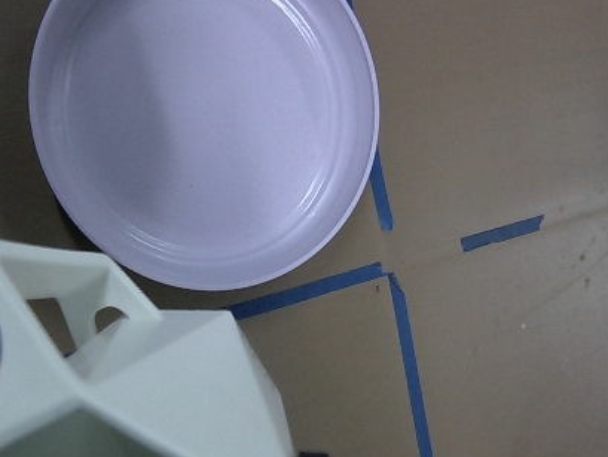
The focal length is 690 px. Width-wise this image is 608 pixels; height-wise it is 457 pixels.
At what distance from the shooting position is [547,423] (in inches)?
20.49

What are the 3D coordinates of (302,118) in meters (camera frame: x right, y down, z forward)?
(-0.001, -0.066, 0.417)

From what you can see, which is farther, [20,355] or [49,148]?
[49,148]

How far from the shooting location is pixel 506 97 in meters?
0.491

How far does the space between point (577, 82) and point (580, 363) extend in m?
0.208

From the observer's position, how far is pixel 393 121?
451mm

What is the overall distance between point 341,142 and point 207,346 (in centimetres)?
25.8

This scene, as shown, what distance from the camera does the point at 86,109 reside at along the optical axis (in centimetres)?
35.7

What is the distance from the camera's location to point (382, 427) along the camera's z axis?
457mm

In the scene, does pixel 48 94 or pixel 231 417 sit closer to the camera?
pixel 231 417

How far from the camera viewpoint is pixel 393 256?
1.494 feet

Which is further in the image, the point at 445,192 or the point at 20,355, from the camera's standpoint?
the point at 445,192

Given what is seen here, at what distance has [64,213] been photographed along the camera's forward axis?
35.9 cm

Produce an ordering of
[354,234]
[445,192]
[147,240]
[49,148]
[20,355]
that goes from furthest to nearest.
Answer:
[445,192], [354,234], [147,240], [49,148], [20,355]

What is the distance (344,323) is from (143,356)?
0.281 meters

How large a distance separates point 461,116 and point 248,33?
6.35 inches

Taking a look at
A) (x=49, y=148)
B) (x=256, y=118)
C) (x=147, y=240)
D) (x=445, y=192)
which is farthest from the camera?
(x=445, y=192)

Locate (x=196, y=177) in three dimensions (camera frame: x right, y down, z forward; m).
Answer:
(-0.061, -0.029, 0.388)

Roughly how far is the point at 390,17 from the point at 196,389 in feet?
1.124

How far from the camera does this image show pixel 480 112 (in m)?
0.482

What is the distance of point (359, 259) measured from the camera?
0.444 metres

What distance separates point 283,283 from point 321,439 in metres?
0.104

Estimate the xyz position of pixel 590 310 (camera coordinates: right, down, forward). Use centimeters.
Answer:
(21.4, 6.2, 53.5)
